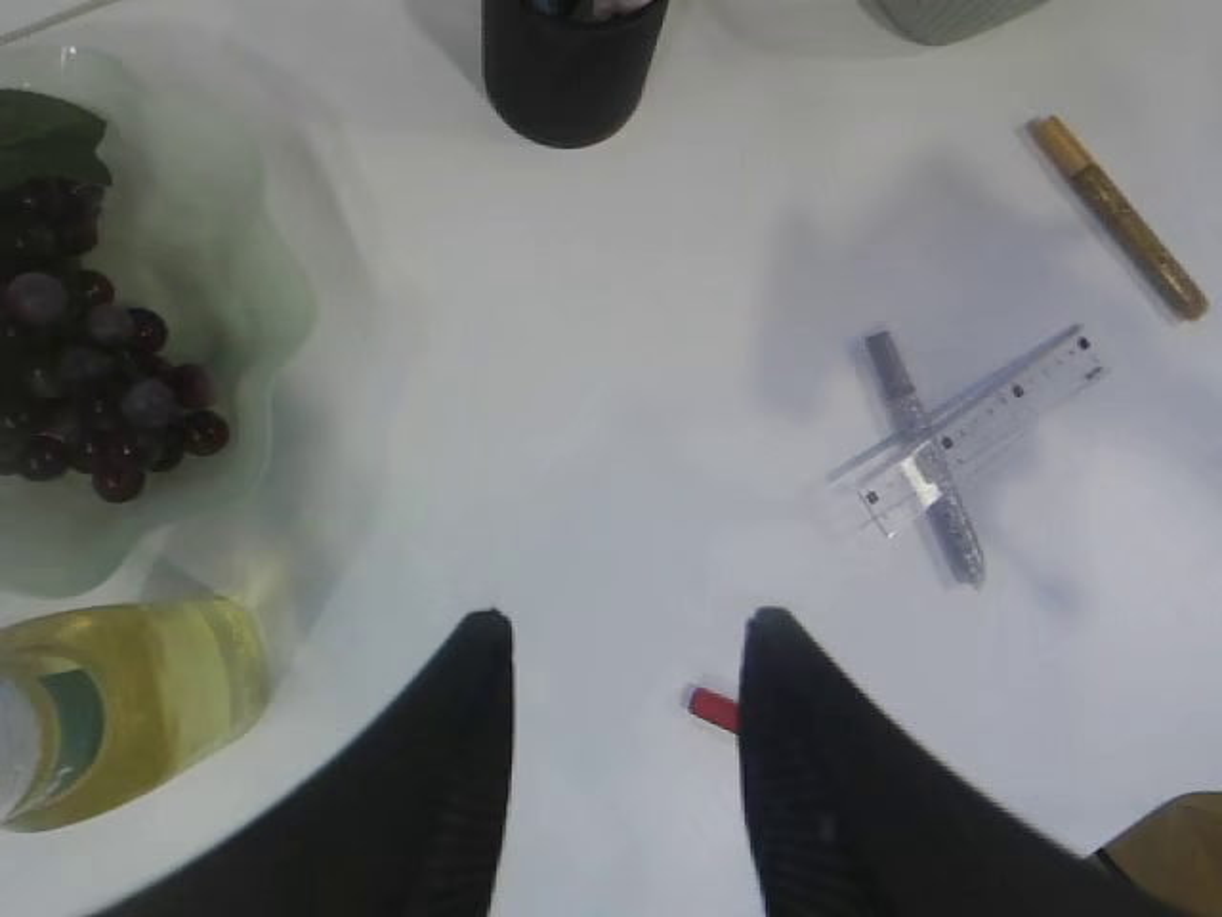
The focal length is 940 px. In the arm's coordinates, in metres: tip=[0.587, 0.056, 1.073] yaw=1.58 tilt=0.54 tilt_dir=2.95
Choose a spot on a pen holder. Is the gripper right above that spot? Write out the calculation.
Pen holder: pixel (562, 77)
Where the gripper would land: (535, 603)
Error right in the picture ≈ 0.004 m
Error up in the picture ≈ 0.221 m
Picture right, in the arm's axes = (cos(yaw), sin(yaw)) = (cos(1.58), sin(1.58)) = (-0.009, 1.000)
Picture up, in the arm's axes = (-sin(yaw), cos(yaw)) = (-1.000, -0.009)
Move = error right × picture right + error up × picture up = 0.004 × (-0.009, 1.000) + 0.221 × (-1.000, -0.009) = (-0.221, 0.002) m
Target = tip + move = (0.587, 0.056) + (-0.221, 0.002) = (0.366, 0.058) m
Length of the move = √((-0.221)² + 0.002²) = 0.221 m
Lined up (within 0.02 m)? 0.221 ≥ 0.02, so no
